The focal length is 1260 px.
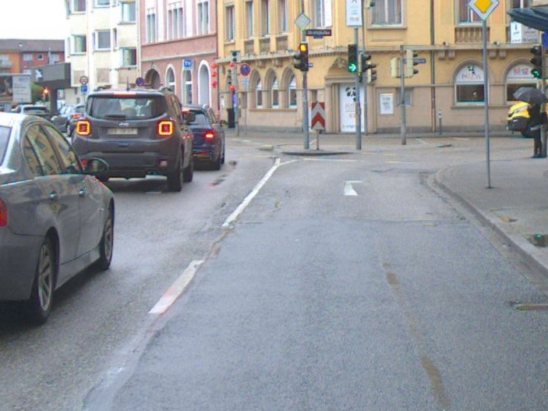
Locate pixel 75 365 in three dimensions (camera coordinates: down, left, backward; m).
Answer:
(0.90, 1.17, -7.76)

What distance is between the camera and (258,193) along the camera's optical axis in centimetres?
2083

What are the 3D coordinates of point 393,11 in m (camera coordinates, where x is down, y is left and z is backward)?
(-8.47, -5.41, -57.09)

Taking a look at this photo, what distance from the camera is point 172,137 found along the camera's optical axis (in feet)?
69.1

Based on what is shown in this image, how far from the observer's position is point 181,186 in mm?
21420

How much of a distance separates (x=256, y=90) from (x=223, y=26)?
209 inches

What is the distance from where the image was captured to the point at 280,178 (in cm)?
2510

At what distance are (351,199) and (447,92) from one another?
124ft

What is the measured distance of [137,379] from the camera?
7320 millimetres

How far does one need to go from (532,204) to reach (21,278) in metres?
10.7

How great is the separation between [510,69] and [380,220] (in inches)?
1633

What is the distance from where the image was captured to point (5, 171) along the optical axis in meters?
8.34

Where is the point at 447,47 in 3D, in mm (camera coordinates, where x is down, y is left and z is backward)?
(-6794, -7815, -56192)

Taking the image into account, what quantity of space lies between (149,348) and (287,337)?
3.30 feet

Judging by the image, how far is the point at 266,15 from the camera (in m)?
64.9

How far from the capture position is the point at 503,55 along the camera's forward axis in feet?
184

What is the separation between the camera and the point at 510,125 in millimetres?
49440
